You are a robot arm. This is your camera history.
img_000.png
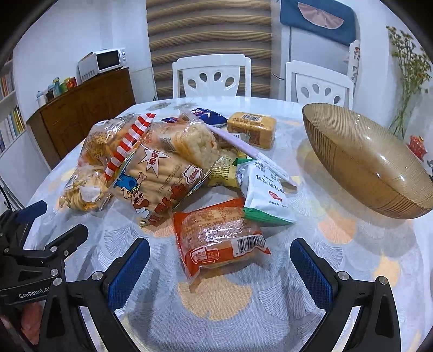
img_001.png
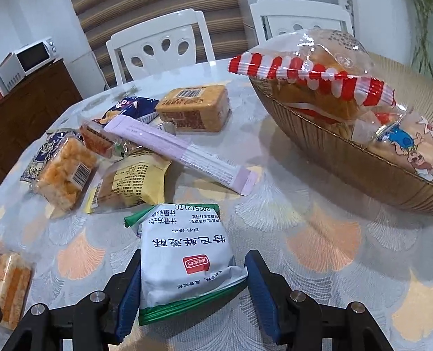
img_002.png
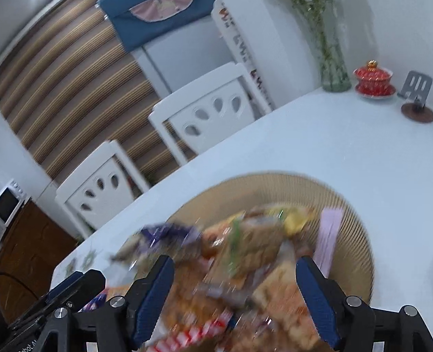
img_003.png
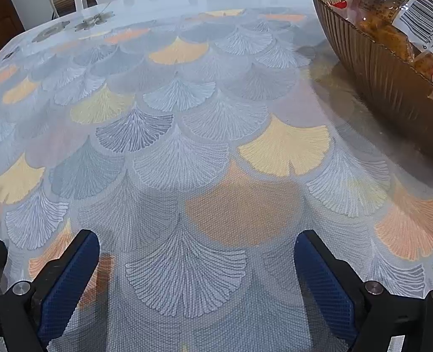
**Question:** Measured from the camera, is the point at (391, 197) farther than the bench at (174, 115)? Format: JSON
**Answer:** {"value": false}

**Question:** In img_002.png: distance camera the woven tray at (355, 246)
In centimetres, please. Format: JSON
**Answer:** {"value_cm": 14.7}

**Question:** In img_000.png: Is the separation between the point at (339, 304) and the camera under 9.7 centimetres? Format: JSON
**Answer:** {"value": true}

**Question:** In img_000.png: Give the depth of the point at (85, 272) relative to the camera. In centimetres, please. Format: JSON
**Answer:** {"value_cm": 11.4}

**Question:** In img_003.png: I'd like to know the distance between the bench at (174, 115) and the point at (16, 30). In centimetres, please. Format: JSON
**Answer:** {"value_cm": 178.2}

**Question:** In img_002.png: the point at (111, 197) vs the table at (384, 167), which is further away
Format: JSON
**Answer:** {"value": "point at (111, 197)"}

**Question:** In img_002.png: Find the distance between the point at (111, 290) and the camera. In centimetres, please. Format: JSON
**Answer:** {"value_cm": 29.1}

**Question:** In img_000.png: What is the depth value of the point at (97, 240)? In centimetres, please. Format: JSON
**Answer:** {"value_cm": 14.3}

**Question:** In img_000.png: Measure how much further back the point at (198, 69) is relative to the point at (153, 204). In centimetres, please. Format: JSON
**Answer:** {"value_cm": 45.9}

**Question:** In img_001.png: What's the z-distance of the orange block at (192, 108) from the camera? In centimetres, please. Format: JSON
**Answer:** {"value_cm": 21.4}

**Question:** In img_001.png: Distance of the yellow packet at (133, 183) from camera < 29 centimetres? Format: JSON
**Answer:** {"value": true}

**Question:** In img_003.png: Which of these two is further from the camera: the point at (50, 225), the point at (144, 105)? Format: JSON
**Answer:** {"value": "point at (144, 105)"}

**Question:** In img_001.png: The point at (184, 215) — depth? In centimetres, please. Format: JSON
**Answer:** {"value_cm": 12.1}

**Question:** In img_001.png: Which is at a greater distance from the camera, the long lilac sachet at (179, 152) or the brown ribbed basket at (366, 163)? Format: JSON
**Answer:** {"value": "long lilac sachet"}

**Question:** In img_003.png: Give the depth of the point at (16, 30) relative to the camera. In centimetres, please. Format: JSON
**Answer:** {"value_cm": 109.6}

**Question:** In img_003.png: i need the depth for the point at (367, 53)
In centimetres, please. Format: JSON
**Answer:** {"value_cm": 10.1}

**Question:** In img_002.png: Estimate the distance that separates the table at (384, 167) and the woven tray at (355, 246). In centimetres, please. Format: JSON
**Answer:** {"value_cm": 21.3}

